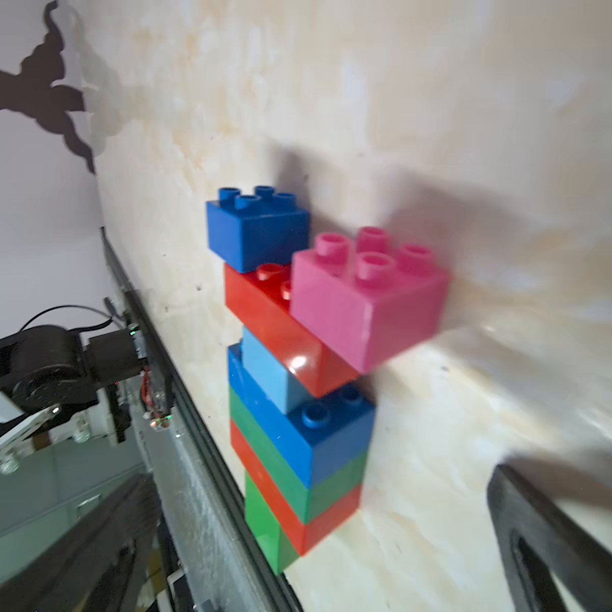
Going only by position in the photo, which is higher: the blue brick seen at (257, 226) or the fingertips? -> In the photo, the blue brick seen at (257, 226) appears higher than the fingertips.
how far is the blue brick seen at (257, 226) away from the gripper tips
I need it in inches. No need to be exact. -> My estimate: 3 in.
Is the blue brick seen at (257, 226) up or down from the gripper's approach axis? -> Shift up.
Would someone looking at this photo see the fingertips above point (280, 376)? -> No.
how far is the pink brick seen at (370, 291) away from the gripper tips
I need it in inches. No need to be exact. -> My estimate: 2 in.
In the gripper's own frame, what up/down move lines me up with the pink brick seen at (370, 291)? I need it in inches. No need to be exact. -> You'd move 2 in up.
